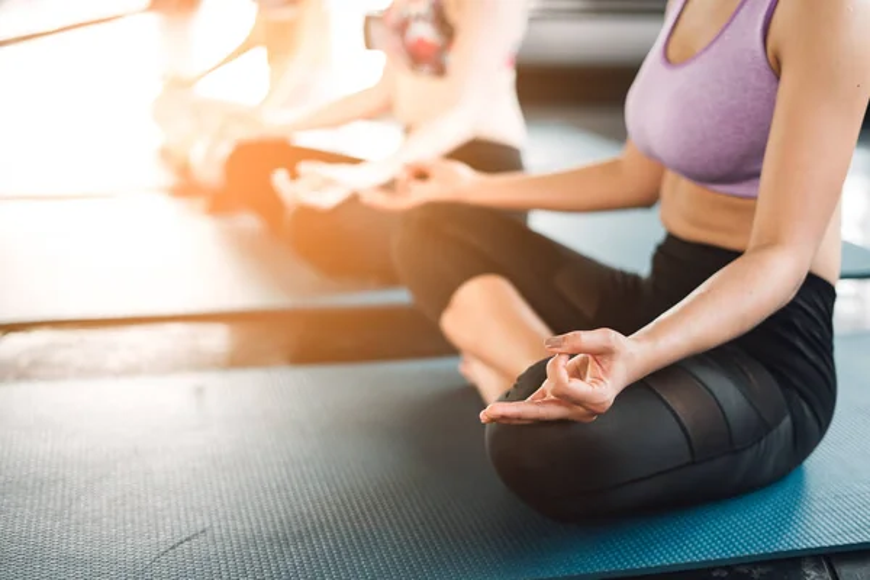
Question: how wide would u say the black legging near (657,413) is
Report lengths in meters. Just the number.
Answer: 0.356

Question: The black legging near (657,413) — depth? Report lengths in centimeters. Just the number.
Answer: 177.3

